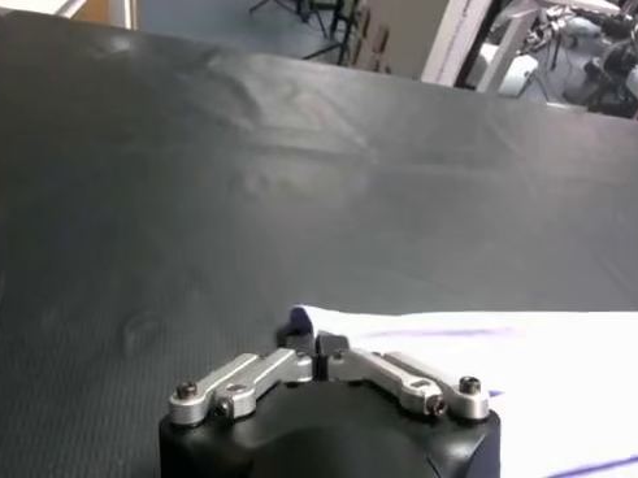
Who's closer to the camera, the spot at x=608, y=21 or the spot at x=127, y=290? Use a full sentence.
=> Weighing the spot at x=608, y=21 against the spot at x=127, y=290 for camera distance, the nearer is the spot at x=127, y=290.
Compare the depth of the spot at x=147, y=246 and the spot at x=291, y=131; which is closer to the camera? Use a full sentence.
=> The nearer to the camera, of the spot at x=147, y=246 and the spot at x=291, y=131, is the spot at x=147, y=246.
Report the depth value at the spot at x=511, y=144. Use a full sentence.
=> From the viewpoint of this photo, the spot at x=511, y=144 is 46.1 cm away.
the spot at x=402, y=109 further than 90 cm from cam
Answer yes or no.
=> no
How far into the scene is the spot at x=77, y=221, counting from the camera? Use a full sentence.
=> From where the picture was taken, the spot at x=77, y=221 is about 25.0 cm away.
